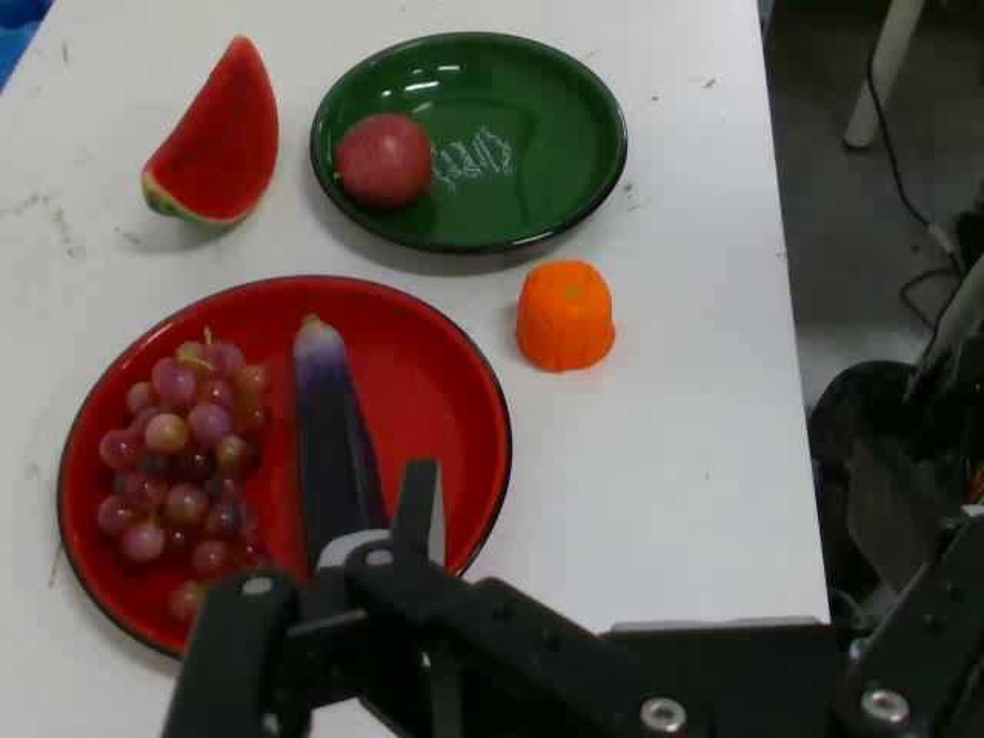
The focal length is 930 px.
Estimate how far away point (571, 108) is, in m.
0.69
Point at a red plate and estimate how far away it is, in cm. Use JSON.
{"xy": [428, 388], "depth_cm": 56.1}
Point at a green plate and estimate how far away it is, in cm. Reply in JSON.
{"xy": [525, 126], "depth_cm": 69.7}
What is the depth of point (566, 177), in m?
0.66
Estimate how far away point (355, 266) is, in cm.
63.0
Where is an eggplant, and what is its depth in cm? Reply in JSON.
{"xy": [335, 454], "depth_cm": 49.0}
